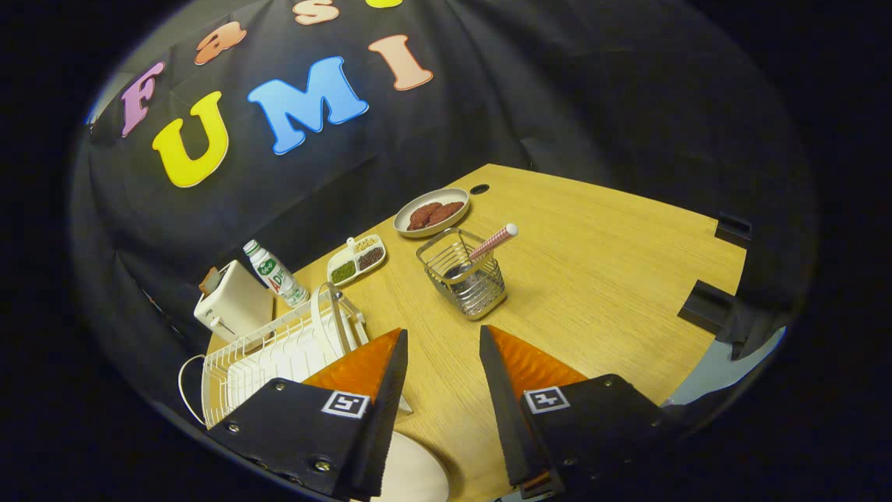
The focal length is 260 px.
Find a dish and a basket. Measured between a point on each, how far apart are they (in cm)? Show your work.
Dish: at (432, 212), depth ≈ 61.5 cm
Basket: at (464, 275), depth ≈ 26.6 cm
Gap in the image plane ≈ 11.5 cm
Depth gap = 61.5 − 26.6 = 34.9 cm
Distance = √(gap in the image plane² + depth gap²) = √(11.5² + 34.9²) = 36.7 cm
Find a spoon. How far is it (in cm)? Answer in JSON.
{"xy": [490, 244], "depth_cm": 25.5}
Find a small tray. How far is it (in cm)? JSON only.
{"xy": [356, 260], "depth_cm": 55.4}
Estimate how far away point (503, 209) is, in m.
0.536
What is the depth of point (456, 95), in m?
0.873
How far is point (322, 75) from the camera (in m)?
0.637
